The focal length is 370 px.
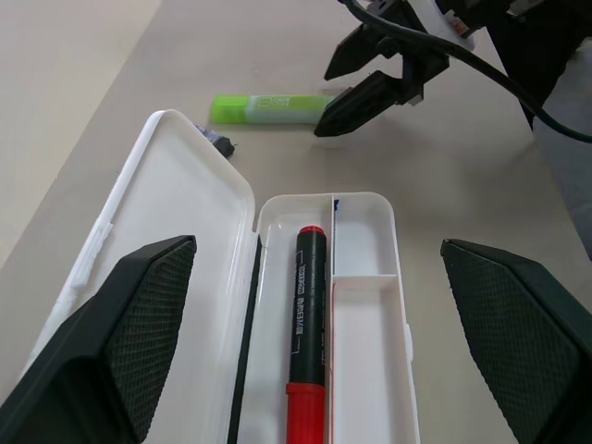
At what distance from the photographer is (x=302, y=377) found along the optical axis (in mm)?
182

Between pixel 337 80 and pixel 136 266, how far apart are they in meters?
0.32

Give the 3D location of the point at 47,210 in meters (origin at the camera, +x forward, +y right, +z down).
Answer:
(0.296, -0.202, -0.011)

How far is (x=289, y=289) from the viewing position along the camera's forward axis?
221 mm

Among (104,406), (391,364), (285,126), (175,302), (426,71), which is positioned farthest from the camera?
(285,126)

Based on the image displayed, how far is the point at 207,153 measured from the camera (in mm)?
219

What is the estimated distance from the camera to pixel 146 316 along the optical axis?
69 mm

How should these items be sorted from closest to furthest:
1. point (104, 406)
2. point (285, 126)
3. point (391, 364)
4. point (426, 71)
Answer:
point (104, 406), point (391, 364), point (426, 71), point (285, 126)

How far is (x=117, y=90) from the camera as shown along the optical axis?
397mm

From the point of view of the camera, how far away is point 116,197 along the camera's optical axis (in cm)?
15.4

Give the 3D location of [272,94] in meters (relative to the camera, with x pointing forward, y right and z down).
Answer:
(0.347, -0.022, -0.122)

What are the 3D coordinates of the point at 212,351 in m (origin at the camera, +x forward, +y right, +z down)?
(0.193, -0.044, 0.068)

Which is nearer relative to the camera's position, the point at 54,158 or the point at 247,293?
the point at 247,293

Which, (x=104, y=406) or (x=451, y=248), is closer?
(x=104, y=406)

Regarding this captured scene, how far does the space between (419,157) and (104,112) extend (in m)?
0.31

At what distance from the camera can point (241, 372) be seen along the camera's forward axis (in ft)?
0.64

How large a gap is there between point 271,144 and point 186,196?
12.2 cm

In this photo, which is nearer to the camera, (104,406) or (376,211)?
(104,406)

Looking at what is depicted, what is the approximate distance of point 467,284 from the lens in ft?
0.29

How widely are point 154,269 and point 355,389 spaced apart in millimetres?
140

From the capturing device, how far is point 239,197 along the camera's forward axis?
0.808 feet

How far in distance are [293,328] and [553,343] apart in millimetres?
151

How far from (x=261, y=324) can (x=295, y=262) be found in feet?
0.14
